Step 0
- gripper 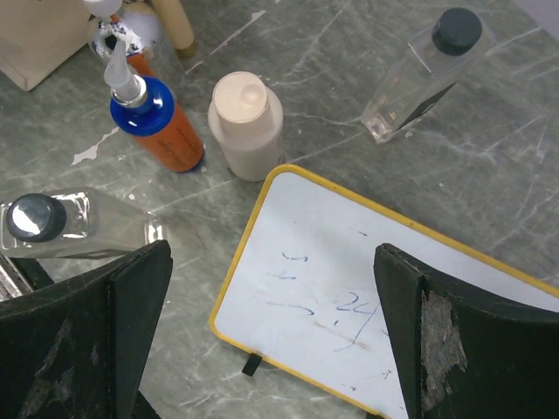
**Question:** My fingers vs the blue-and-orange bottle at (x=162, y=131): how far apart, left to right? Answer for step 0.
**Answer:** Left: 11.0 cm.

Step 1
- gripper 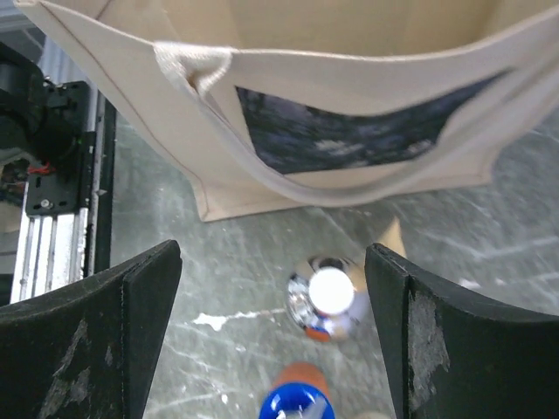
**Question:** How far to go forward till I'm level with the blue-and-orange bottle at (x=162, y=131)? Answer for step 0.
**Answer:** Roughly 16.8 cm.

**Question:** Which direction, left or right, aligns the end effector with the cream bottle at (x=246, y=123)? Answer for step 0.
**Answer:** Left.

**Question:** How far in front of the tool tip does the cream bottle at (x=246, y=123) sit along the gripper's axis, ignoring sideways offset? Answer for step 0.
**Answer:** Roughly 15.0 cm.

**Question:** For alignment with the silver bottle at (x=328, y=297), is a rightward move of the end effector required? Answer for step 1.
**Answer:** Yes.

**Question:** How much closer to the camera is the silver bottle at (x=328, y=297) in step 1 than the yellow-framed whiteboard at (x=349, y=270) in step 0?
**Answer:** 7.7 cm.

